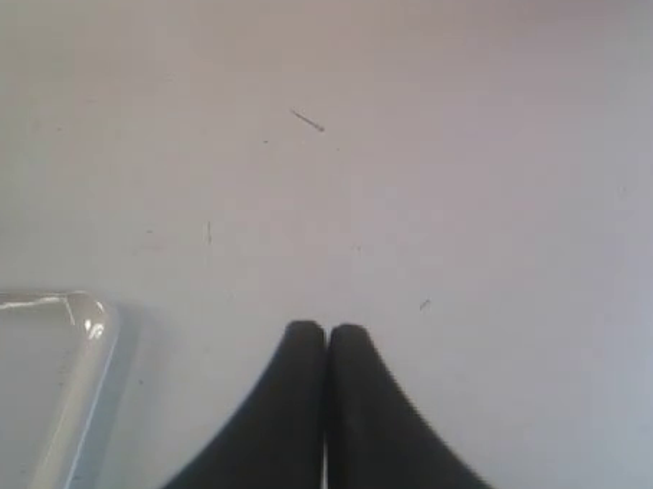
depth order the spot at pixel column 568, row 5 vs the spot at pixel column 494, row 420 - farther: spot at pixel column 568, row 5
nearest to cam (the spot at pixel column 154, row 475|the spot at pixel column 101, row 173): spot at pixel column 154, row 475
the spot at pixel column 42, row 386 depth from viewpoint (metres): 0.341
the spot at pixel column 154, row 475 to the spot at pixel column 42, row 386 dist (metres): 0.075
